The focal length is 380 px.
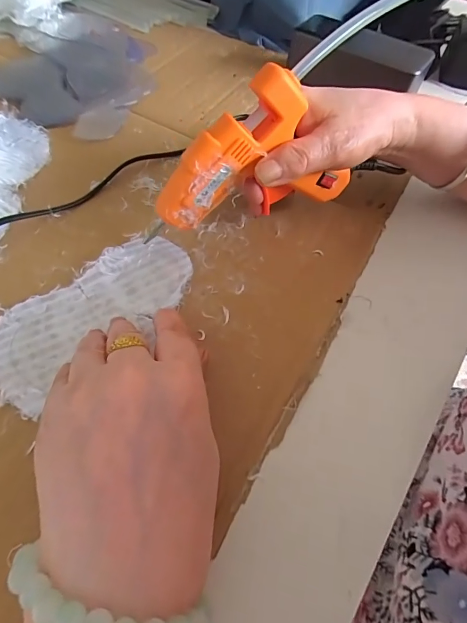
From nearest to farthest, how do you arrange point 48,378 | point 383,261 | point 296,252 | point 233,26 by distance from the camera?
point 48,378, point 296,252, point 383,261, point 233,26

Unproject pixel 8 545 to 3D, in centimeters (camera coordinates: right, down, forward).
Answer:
(-10.6, 10.9, 18.1)

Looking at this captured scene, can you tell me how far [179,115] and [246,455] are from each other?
0.315 meters

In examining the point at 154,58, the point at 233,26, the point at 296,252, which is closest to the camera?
the point at 296,252

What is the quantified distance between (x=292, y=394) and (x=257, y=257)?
9.9 centimetres

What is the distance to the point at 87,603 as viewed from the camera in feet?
0.423

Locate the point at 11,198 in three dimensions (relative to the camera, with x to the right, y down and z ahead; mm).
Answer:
(-176, -90, 277)

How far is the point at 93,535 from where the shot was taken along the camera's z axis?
0.441 ft

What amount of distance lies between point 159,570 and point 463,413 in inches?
6.67

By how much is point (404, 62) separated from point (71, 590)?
44.4 centimetres

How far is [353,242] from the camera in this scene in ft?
0.972

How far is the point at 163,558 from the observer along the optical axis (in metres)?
0.139

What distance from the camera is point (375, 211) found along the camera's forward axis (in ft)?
1.034

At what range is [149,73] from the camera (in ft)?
1.265

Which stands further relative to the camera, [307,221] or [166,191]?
[307,221]

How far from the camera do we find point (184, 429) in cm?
15.5

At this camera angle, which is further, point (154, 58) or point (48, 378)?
point (154, 58)

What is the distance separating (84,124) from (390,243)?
307 mm

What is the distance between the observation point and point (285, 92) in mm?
206

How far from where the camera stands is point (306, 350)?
24.9 centimetres

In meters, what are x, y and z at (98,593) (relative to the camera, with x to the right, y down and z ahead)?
(-0.044, 0.091, 0.130)

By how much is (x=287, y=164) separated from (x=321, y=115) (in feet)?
0.135
